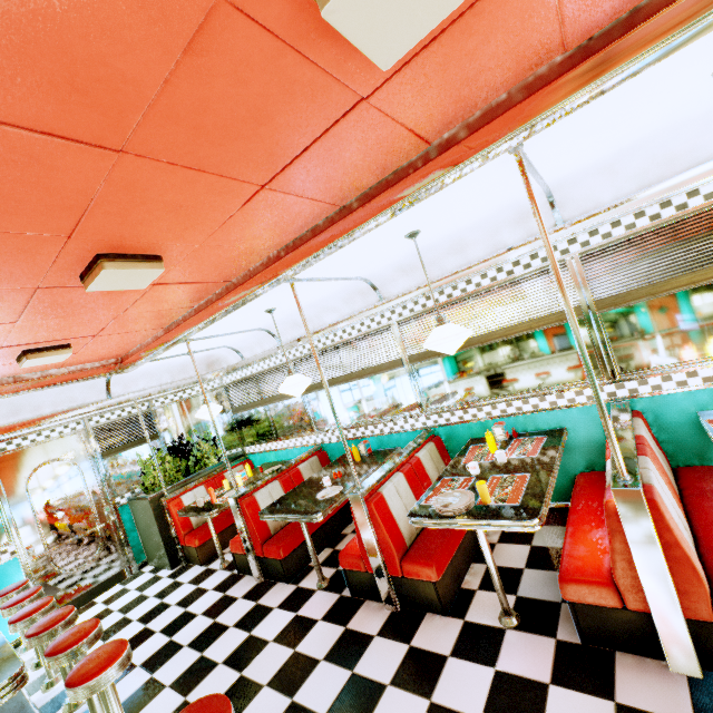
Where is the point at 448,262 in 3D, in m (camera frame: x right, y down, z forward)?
(0.99, -1.01, 3.84)

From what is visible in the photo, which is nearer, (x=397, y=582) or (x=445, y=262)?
(x=397, y=582)

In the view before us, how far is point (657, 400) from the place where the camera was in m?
3.14

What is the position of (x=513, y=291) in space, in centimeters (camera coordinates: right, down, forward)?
(159, -66, 363)

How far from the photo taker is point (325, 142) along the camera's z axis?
5.31ft

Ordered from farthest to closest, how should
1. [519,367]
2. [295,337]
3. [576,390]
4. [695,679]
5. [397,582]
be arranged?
1. [295,337]
2. [519,367]
3. [576,390]
4. [397,582]
5. [695,679]

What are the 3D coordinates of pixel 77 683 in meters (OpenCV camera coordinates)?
(-1.80, 2.11, 2.30)

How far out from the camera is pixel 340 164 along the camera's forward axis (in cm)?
184

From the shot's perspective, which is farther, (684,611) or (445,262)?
(445,262)

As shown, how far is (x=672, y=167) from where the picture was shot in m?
2.74

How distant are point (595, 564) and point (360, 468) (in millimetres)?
2586

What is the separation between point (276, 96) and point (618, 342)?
135 inches

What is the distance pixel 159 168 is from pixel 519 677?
344cm

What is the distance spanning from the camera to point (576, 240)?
3.25 metres

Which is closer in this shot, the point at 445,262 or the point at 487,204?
the point at 487,204

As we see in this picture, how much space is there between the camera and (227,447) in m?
7.12

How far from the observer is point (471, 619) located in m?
2.81

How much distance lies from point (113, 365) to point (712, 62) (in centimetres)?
594

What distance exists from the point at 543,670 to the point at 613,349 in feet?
8.48

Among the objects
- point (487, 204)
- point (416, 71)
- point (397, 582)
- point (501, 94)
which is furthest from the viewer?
point (397, 582)

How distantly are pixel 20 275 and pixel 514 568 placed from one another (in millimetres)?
4174

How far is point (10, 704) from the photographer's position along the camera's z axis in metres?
3.38

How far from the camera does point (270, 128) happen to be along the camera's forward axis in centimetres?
143
